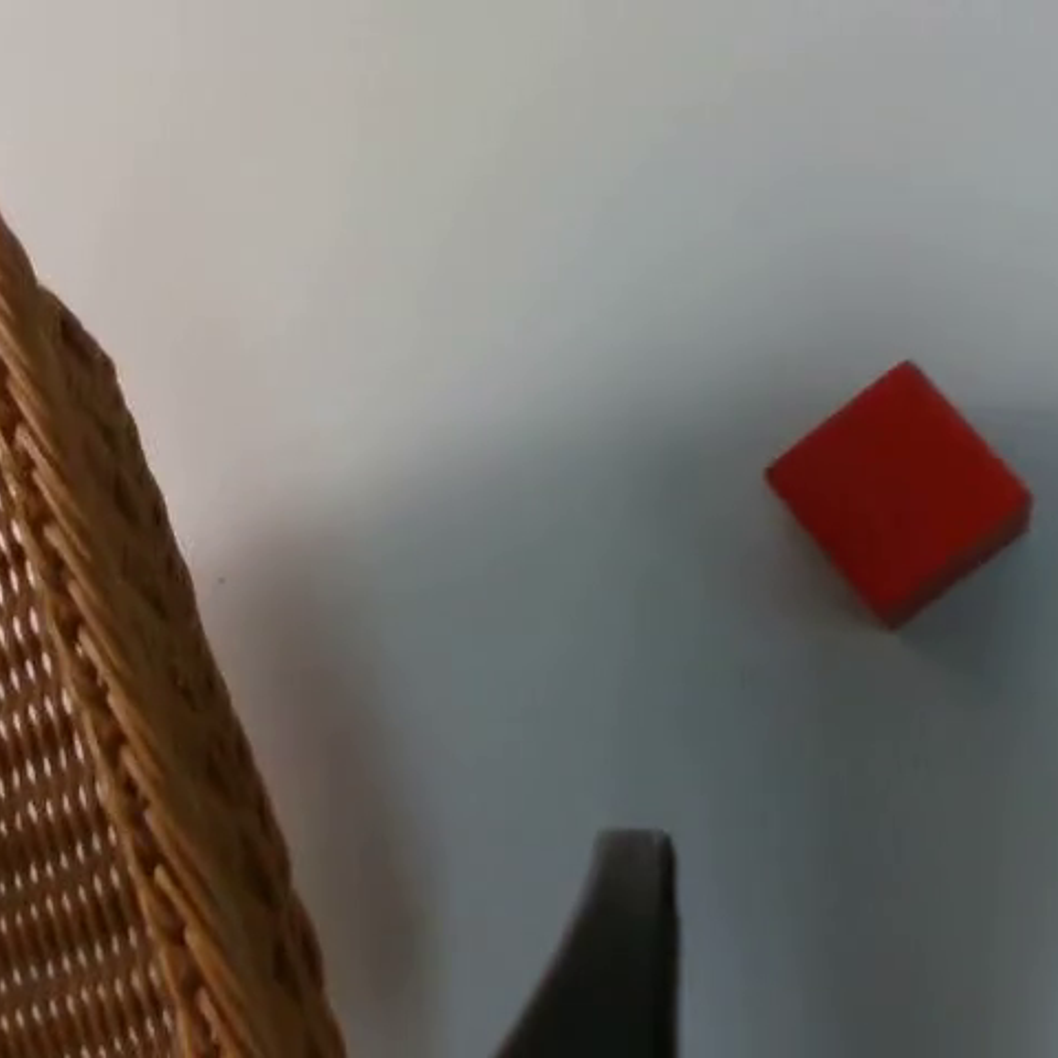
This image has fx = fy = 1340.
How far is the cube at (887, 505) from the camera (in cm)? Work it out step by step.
Physical size ~ 4.8 cm
Endpoints: (825, 554), (977, 434)
Size in pixels = sqrt((977 - 825)**2 + (554 - 434)**2) = 194 px
Distance = focal length * physical size / size in pixels = 1340 * 4.8 / 194 = 33.2 cm
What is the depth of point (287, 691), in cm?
44.1
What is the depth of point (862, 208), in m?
0.410
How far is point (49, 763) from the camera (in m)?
0.367
